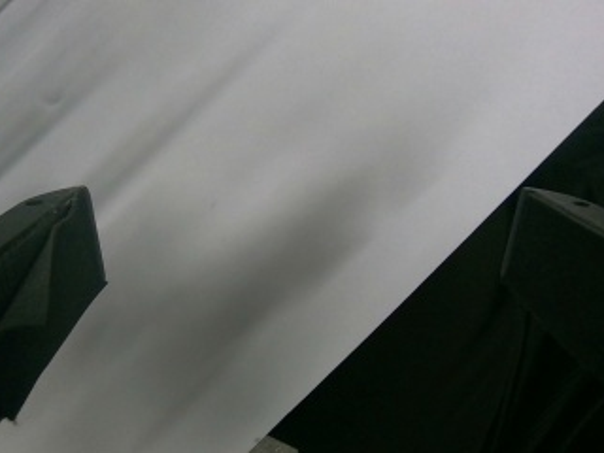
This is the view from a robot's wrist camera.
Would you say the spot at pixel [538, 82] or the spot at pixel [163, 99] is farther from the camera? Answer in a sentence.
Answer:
The more distant is the spot at pixel [538, 82].
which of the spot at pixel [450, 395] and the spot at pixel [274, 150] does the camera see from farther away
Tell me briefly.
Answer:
The spot at pixel [450, 395].
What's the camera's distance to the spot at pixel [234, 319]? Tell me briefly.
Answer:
Maybe 122 millimetres.
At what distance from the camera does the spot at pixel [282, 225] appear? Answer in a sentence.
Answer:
It's roughly 119 millimetres from the lens.
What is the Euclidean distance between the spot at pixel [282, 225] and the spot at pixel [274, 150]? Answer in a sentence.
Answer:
I'd say 22 millimetres.
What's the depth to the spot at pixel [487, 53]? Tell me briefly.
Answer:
About 126 millimetres from the camera.
